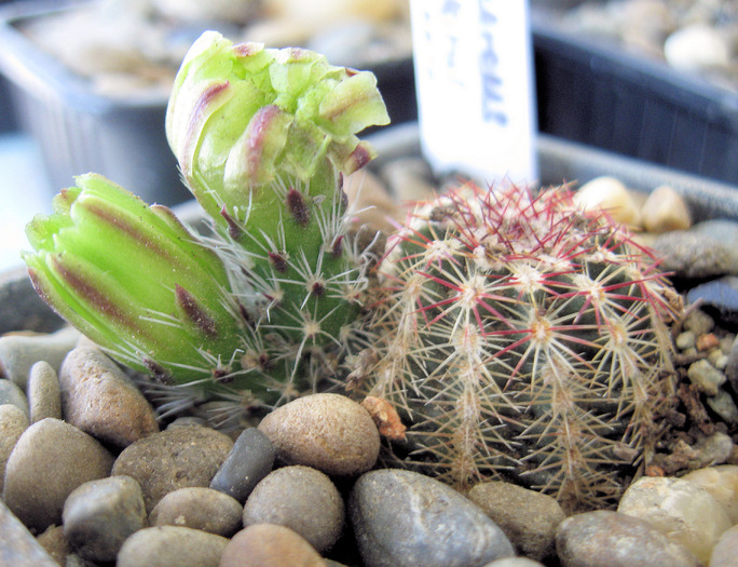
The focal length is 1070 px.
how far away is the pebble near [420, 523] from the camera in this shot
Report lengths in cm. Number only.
10.5
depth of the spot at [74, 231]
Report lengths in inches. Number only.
4.4
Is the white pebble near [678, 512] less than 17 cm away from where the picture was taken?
Yes.
